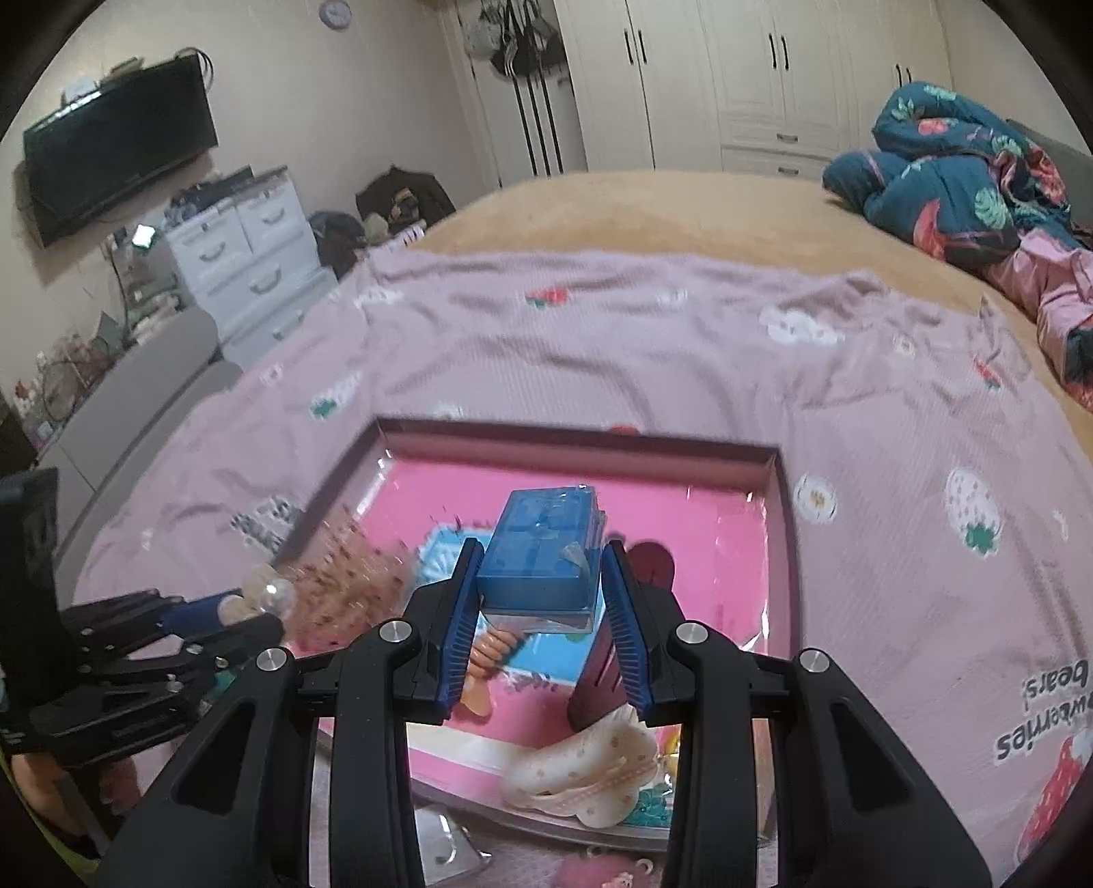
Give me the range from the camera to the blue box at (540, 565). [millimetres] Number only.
104
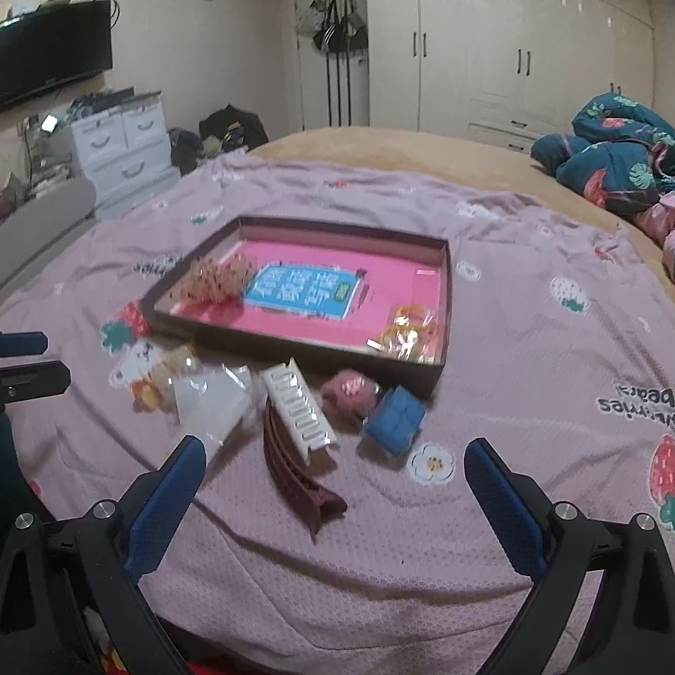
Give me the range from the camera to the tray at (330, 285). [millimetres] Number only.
369
